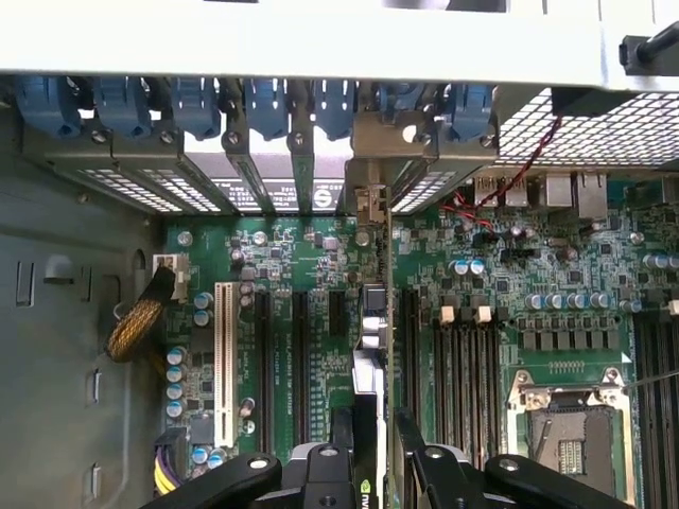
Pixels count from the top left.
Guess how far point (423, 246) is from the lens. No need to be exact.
Around 0.25 m
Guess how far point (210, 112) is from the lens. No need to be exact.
Around 0.12 m
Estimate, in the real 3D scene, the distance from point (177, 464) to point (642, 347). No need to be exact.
Around 0.27 m
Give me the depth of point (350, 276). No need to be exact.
Around 0.24 m
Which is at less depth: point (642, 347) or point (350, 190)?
Point (350, 190)
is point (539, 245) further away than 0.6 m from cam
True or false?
False
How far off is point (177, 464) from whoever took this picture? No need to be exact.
Around 0.21 m
